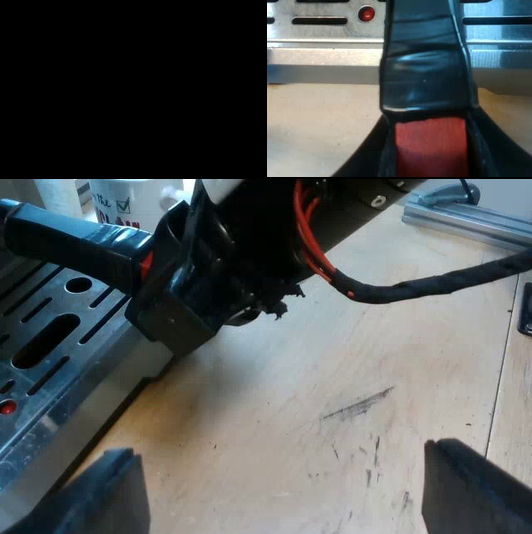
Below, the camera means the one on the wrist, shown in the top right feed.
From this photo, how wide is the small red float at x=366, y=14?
1 cm.
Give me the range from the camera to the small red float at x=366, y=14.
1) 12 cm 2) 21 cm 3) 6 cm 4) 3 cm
2
